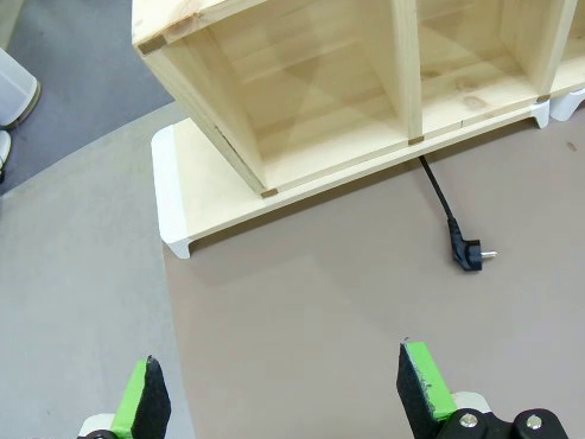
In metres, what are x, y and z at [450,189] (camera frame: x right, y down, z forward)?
(0.203, -0.040, 0.528)

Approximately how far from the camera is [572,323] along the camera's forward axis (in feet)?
1.39

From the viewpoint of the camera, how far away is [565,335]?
0.42 m

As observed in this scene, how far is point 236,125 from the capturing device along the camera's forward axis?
465mm

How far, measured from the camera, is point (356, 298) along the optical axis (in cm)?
51.1

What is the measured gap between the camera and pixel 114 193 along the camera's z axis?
5.453 feet

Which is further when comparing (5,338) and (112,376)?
(5,338)

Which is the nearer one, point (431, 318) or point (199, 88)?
point (199, 88)

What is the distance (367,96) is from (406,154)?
95mm

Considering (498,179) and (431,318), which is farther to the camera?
(498,179)

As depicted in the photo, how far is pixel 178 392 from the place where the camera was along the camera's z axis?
126.2 cm

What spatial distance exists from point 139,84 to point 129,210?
2.183ft

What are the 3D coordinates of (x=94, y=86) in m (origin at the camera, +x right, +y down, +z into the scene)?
(-1.023, -0.693, 1.991)

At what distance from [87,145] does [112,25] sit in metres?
0.86

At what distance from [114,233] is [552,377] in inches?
60.99

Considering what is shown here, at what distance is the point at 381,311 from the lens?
0.50 m

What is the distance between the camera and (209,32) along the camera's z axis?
48.2 centimetres

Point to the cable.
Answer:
(455, 224)
